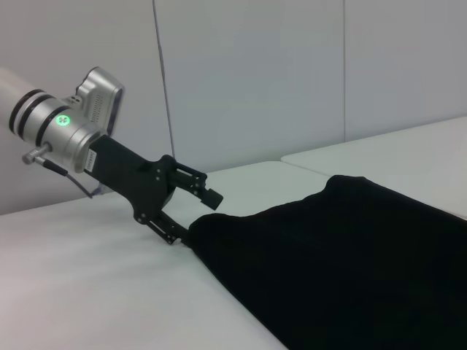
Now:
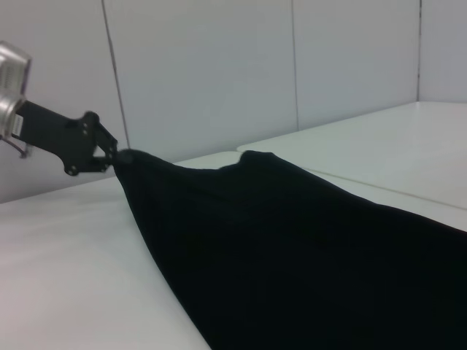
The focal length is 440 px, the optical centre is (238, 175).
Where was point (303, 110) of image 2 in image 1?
[352, 120]
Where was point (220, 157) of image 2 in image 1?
[264, 167]
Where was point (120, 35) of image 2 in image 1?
[169, 41]
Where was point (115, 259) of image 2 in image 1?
[157, 272]
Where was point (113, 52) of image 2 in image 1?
[162, 58]
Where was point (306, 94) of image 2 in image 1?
[355, 103]
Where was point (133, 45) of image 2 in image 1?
[182, 51]
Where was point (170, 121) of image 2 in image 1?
[215, 128]
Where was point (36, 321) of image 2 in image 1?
[78, 335]
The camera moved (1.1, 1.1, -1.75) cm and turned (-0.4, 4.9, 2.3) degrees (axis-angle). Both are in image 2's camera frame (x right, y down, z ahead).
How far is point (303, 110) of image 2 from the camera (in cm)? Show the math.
Match in image 1: (352, 120)
Lens distortion: small
Corrected for the turn = (352, 120) rotated by (0.4, -4.9, -2.3) degrees = (310, 114)
Shift in x = 310 - 303 = 7 px, too small to triangulate
Depth ≈ 100.7 cm
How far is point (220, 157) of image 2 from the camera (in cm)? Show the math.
Match in image 1: (264, 167)
Lens distortion: small
Corrected for the turn = (264, 167) rotated by (0.4, -4.9, -2.3) degrees = (226, 164)
Shift in y = 164 - 157 = 7 px, too small to triangulate
Depth ≈ 83.5 cm
